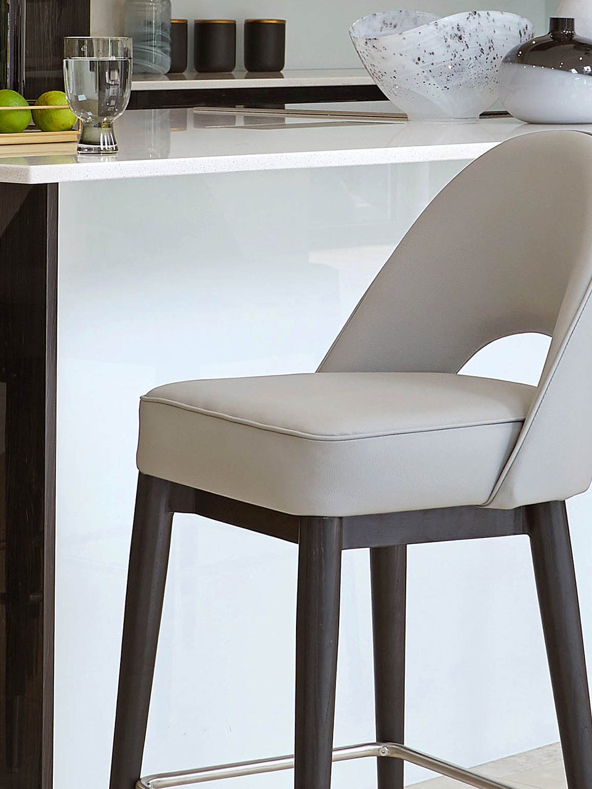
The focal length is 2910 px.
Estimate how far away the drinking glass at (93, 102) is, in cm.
366.8
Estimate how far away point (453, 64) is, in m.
4.671
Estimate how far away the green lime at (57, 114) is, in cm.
403.6
